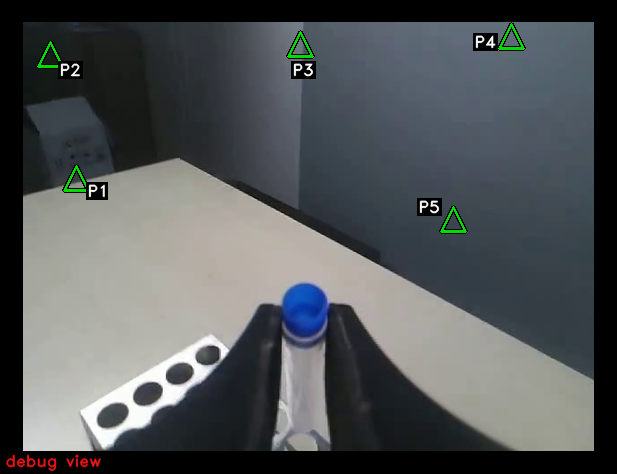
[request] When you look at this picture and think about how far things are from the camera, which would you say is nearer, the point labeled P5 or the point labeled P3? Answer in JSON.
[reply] {"value": "point labeled P5"}
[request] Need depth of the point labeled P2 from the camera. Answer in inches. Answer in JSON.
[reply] {"value_in": 63.5}
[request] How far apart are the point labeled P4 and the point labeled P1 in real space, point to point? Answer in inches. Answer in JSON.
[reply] {"value_in": 56.4}
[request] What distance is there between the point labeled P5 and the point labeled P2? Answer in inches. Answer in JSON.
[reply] {"value_in": 61.1}
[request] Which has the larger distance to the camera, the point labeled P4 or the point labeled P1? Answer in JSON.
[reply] {"value": "point labeled P1"}
